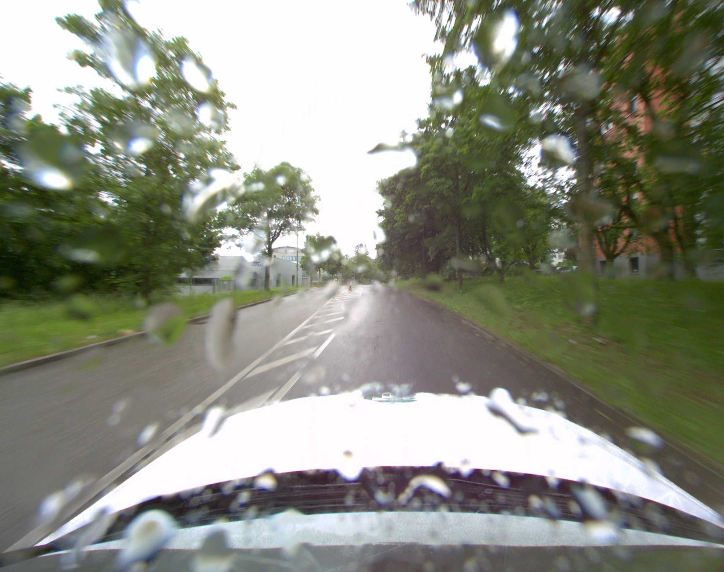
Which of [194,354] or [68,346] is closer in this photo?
[194,354]

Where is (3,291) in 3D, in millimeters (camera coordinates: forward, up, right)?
(19932, -268, -20281)

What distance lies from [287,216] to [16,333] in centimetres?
2086

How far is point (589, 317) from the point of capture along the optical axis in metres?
6.23

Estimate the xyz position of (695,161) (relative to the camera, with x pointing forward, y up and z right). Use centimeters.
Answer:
(448, 189, 512)

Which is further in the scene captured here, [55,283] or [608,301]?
[55,283]

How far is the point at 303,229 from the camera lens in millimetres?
25178

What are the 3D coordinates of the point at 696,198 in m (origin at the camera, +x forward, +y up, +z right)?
(4.66, 1.36, 5.32)

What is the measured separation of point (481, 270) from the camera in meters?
44.0

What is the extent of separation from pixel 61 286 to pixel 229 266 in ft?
101

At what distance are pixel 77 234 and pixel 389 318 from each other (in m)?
16.1

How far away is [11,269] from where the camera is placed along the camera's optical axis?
1893 centimetres

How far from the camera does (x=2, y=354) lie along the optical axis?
6178mm

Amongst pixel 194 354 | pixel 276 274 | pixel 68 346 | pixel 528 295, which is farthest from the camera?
pixel 276 274

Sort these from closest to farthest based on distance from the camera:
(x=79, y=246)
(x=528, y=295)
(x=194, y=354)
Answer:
1. (x=194, y=354)
2. (x=528, y=295)
3. (x=79, y=246)

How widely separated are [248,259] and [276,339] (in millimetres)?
49616

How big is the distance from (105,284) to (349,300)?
20940mm

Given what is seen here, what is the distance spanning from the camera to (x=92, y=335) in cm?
796

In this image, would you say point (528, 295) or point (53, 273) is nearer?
point (528, 295)

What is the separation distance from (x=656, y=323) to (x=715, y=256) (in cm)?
147

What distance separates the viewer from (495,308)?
10.9 m

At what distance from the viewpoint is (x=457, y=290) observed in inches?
690

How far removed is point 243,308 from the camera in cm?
1534
